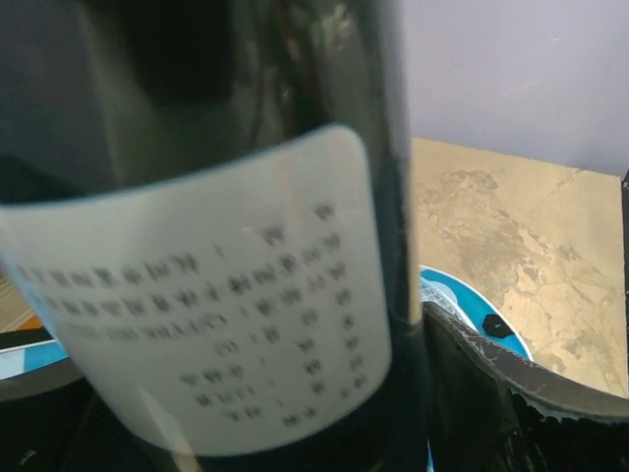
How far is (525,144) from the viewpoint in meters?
0.686

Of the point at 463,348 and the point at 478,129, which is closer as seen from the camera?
the point at 463,348

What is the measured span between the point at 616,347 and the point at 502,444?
1.291ft

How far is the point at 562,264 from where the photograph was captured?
474 mm

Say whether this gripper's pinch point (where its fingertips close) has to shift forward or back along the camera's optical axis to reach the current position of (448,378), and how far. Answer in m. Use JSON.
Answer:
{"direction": "back", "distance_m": 0.037}

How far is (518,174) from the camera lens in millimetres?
630

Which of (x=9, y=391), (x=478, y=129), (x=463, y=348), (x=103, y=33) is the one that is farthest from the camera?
(x=478, y=129)

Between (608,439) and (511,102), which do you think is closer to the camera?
(608,439)

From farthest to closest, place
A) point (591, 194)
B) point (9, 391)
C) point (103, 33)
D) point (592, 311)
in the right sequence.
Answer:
point (591, 194), point (592, 311), point (9, 391), point (103, 33)

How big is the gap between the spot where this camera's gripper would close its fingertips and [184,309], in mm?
91

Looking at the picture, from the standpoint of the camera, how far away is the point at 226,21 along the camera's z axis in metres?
0.048

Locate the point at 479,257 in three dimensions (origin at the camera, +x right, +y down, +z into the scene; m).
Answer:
(0.195, 0.025, 0.490)

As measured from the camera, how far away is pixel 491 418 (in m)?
0.089

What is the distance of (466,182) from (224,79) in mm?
617

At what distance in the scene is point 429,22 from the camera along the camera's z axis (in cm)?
65.8

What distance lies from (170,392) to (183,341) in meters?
0.012

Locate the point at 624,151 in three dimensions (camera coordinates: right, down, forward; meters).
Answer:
(0.477, -0.129, 0.621)

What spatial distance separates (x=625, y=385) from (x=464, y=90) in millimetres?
502

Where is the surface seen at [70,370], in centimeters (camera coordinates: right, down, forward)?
(-4.8, 2.7, 8.5)

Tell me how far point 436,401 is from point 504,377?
1.28 inches

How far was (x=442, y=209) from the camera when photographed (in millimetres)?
566

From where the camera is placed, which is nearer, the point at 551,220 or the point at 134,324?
the point at 134,324

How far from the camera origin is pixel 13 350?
381mm

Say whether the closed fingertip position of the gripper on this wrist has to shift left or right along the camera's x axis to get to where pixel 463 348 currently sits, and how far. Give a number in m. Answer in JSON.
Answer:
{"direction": "right", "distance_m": 0.037}

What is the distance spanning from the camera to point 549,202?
568 millimetres

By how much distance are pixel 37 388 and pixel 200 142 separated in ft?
0.187

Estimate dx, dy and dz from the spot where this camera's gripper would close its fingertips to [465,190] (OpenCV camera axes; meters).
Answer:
(0.219, -0.092, 0.453)
